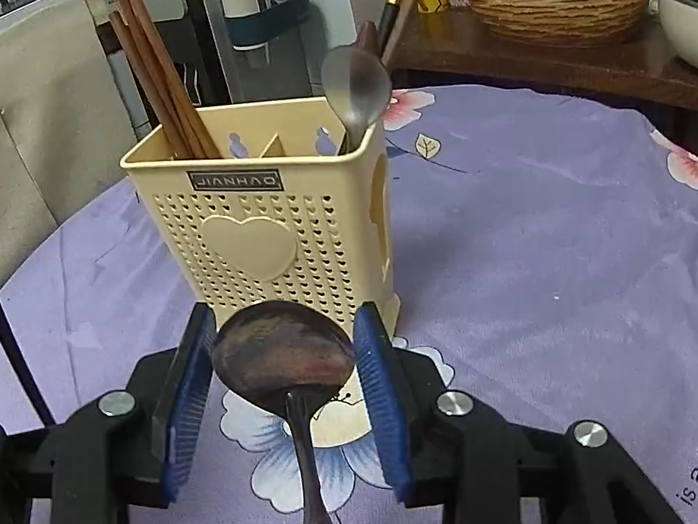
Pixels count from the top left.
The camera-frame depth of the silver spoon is 22 centimetres.
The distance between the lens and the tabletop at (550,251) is 32 centimetres.
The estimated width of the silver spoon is 3 centimetres.
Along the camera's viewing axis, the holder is 25 centimetres out.
